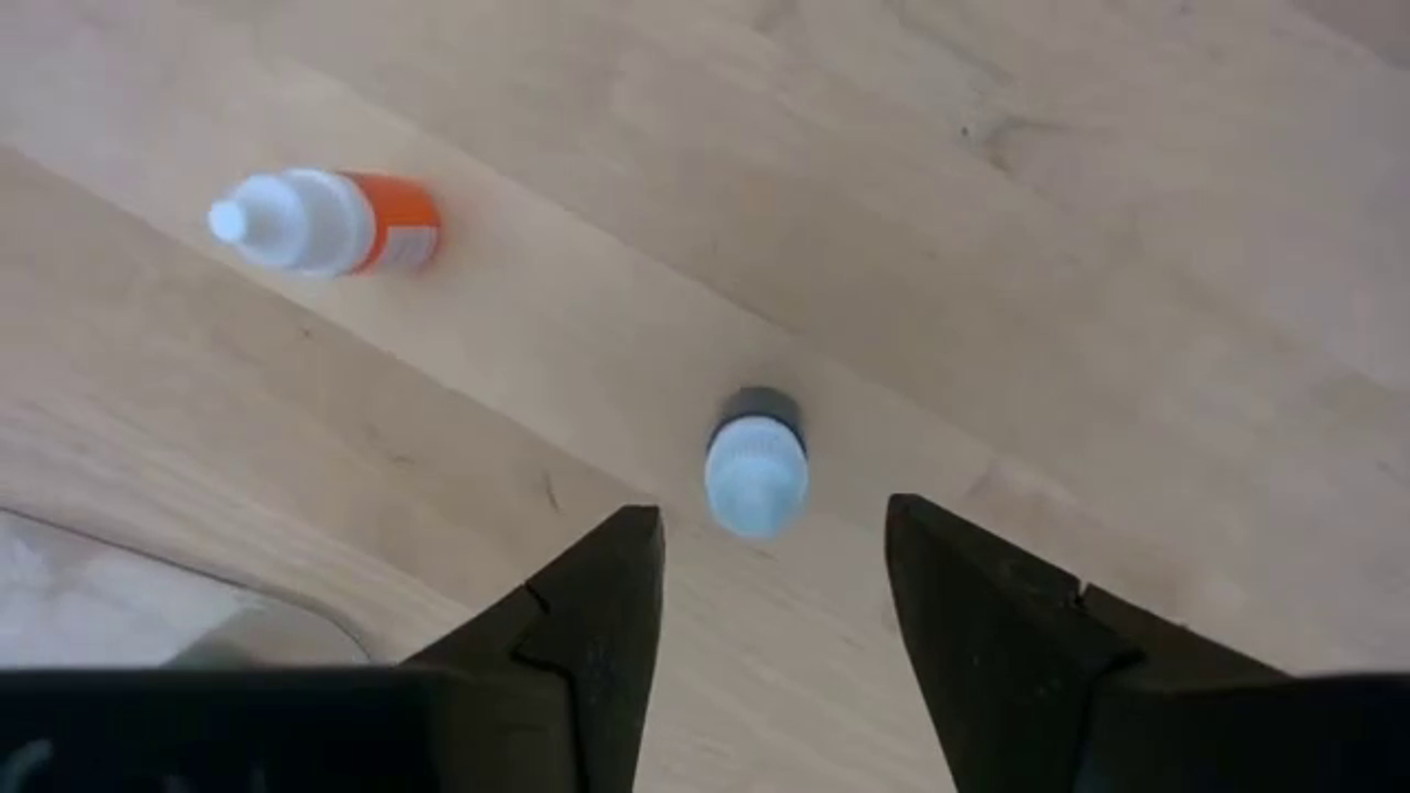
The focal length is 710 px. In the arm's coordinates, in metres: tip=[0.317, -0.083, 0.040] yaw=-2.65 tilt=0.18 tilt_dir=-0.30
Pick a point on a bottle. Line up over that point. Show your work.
Bottle: pixel (324, 223)
Where the gripper would land: (780, 507)
Offset right in the picture ~ -0.074 m
Offset up in the picture ~ 0.044 m
Picture right, in the arm's axes = (cos(yaw), sin(yaw)) = (cos(-2.65), sin(-2.65)) = (-0.882, -0.472)
Picture up, in the arm's axes = (-sin(yaw), cos(yaw)) = (0.472, -0.882)
Move = offset right * picture right + offset up * picture up = -0.074 * (-0.882, -0.472) + 0.044 * (0.472, -0.882) = (0.086, -0.004) m
Target = tip + move = (0.317, -0.083) + (0.086, -0.004) = (0.403, -0.087) m
Distance to move = sqrt(0.086**2 + (-0.004)**2) = 0.086 m
Lined up already (within 0.02 m)? 0.086 >= 0.02, so no
